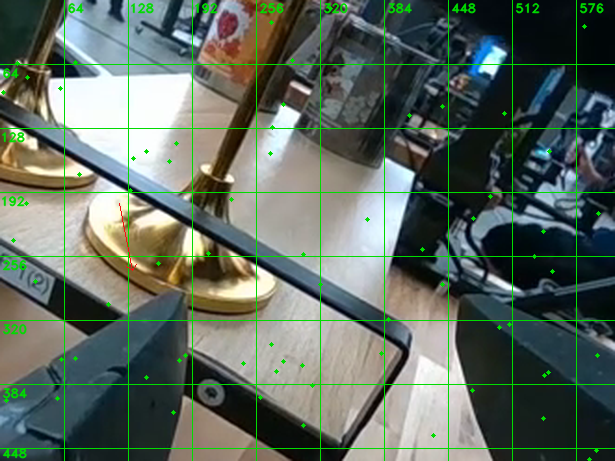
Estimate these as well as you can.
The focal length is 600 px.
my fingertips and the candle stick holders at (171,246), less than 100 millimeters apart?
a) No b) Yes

b

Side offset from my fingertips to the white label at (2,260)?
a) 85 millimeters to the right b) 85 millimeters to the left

b

